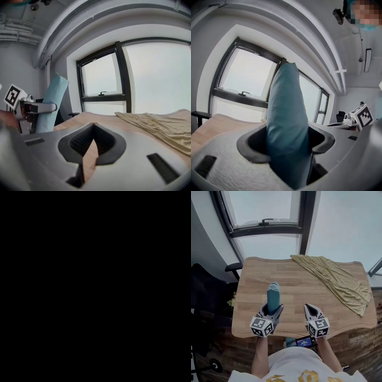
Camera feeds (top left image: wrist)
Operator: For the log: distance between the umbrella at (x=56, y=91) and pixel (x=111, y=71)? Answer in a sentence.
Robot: The distance of the umbrella at (x=56, y=91) from pixel (x=111, y=71) is about 96.5cm.
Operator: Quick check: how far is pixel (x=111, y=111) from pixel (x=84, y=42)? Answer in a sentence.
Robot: Taking depth into account, pixel (x=111, y=111) and pixel (x=84, y=42) are 126.5cm apart.
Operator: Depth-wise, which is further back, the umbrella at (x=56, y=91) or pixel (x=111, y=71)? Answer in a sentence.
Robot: Comparing the umbrella at (x=56, y=91) with pixel (x=111, y=71), the object at greater depth is pixel (x=111, y=71).
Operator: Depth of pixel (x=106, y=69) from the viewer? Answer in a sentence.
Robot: Seen from the camera, pixel (x=106, y=69) lies at a depth of 96.6cm.
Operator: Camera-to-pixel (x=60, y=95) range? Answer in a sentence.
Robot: Relative to the camera, pixel (x=60, y=95) sits at a depth of 17.4cm.
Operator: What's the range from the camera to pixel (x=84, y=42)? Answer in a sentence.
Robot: Pixel (x=84, y=42) sits 68.8cm from the camera.
